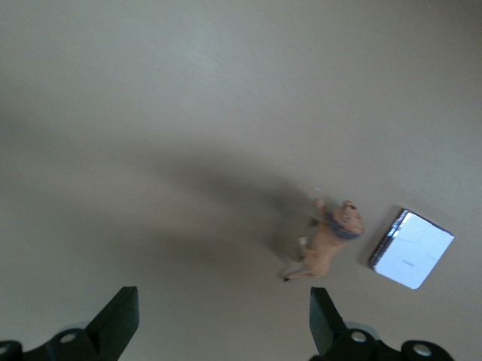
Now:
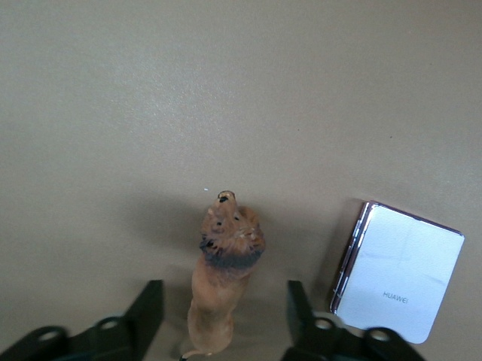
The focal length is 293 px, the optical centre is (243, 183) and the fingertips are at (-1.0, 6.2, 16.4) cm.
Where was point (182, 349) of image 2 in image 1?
[285, 273]
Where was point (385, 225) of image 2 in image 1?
[413, 224]
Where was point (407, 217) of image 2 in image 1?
[426, 222]
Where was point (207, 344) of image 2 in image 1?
[319, 271]
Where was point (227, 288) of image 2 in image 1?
[338, 247]
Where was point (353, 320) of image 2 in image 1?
[383, 272]
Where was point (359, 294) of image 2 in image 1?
[390, 259]
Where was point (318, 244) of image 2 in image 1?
[371, 228]
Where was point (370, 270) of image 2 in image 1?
[399, 247]
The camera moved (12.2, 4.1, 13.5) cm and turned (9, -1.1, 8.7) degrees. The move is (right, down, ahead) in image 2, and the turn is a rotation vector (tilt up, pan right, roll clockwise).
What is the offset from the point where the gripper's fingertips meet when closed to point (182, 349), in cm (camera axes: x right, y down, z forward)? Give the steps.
In image 1: (285, 273)
Lens distortion: small
With the camera's turn undone = (285, 273) rotated by (-9, 1.1, -8.7) degrees = (311, 318)
Disparity in x = 311 - 182 = 129 px
Pixels from centre = 311 - 243 = 68 px
Depth = (focal length · move right - pixels from centre · move ahead) / disparity = (293 · 12.2 - 68 · 13.5) / 129 = (3574.6 - 918) / 129 = 2656.6 / 129 = 20.6 cm
Right of the camera = (x - centre x) · depth / focal length = (182 - 243) · 20.6 / 293 = -4.3 cm
Down from the camera = (y - centre y) · depth / focal length = (349 - 183) · 20.6 / 293 = 11.7 cm
From the fingertips = (right, down, depth) - fingertips = (-4.3, 11.7, 20.6) - (-1.0, 6.2, 16.4) = (-3.3, 5.5, 4.2) cm
Would the fingertips close on that exact spot? no
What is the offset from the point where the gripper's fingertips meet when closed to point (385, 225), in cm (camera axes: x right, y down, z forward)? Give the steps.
In image 1: (413, 224)
Lens distortion: small
With the camera's turn undone = (413, 224) rotated by (-9, 1.1, -8.7) degrees = (434, 245)
Disparity in x = 434 - 385 = 49 px
Pixels from centre = 434 - 243 = 191 px
Depth = (focal length · move right - pixels from centre · move ahead) / disparity = (293 · 12.2 - 191 · 13.5) / 49 = (3574.6 - 2578.5) / 49 = 996.1 / 49 = 20.3 cm
Right of the camera = (x - centre x) · depth / focal length = (385 - 243) · 20.3 / 293 = 9.8 cm
Down from the camera = (y - centre y) · depth / focal length = (225 - 183) · 20.3 / 293 = 2.9 cm
From the fingertips = (right, down, depth) - fingertips = (9.8, 2.9, 20.3) - (-1.0, 6.2, 16.4) = (10.8, -3.3, 3.9) cm
Would the fingertips close on that exact spot? no
